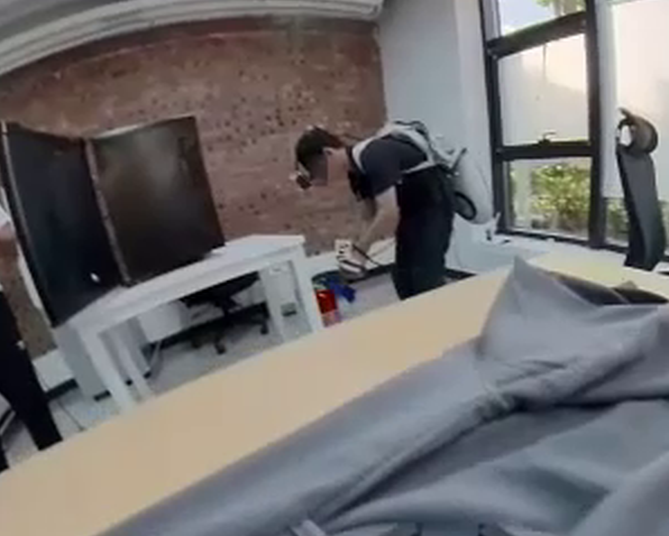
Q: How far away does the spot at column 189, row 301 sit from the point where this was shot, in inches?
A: 103.1 in
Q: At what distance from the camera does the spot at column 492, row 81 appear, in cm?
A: 233.7 cm
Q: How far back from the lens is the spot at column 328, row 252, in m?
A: 3.360 m
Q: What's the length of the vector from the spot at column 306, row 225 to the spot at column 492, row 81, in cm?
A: 193.7 cm
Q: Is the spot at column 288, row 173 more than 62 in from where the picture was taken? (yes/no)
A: yes
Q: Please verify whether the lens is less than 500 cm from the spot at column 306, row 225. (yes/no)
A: yes
